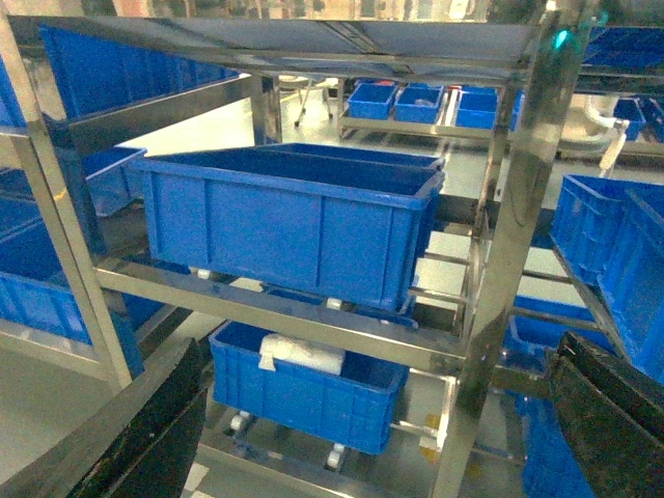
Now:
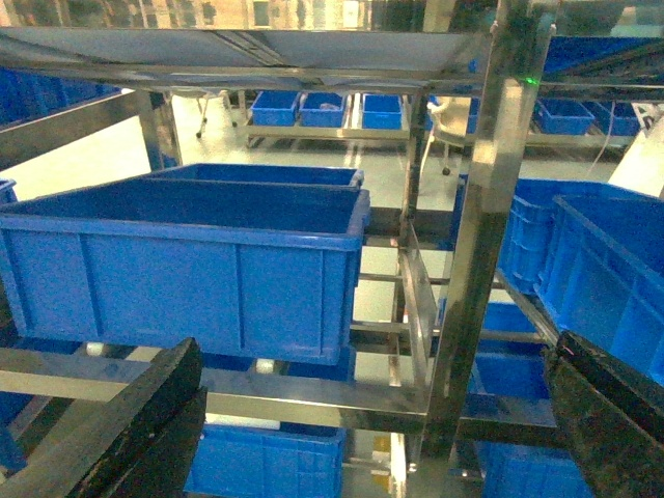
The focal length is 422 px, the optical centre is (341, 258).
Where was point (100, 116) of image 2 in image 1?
[221, 95]
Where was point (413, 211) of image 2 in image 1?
[489, 202]
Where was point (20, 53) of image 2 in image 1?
[178, 39]
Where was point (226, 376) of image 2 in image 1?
[302, 306]
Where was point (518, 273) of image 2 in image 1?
[584, 264]
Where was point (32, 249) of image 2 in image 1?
[169, 189]
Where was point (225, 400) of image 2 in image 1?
[298, 325]
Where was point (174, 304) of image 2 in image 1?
[268, 243]
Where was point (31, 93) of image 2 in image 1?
[173, 73]
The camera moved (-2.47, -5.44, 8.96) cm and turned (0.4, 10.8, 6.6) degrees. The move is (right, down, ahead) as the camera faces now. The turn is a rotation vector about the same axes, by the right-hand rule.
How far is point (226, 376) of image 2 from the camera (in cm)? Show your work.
Same point in image 1: (302, 306)
Lens distortion: small
Corrected for the turn = (302, 306) rotated by (-0.4, -10.8, -6.6) degrees = (226, 320)
Disparity in y = 320 - 376 = -56 px
Pixels from centre = 320 - 258 = 62 px
Depth = (focal length * move down - pixels from centre * move ahead) / disparity = (422 * (-5.44) - 62 * 8.96) / (-56) = (-2295.68 - 555.52) / (-56) = -2851.2 / (-56) = 50.9 cm
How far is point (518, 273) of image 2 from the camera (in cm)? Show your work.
Same point in image 1: (584, 264)
Lens distortion: small
Corrected for the turn = (584, 264) rotated by (-0.4, -10.8, -6.6) degrees = (487, 245)
Disparity in x = 487 - 518 = -31 px
Pixels from centre = 487 - 341 = 146 px
Depth = (focal length * move right - pixels from centre * move ahead) / disparity = (422 * (-2.47) - 146 * 8.96) / (-31) = (-1042.34 - 1308.16) / (-31) = -2350.5 / (-31) = 75.8 cm
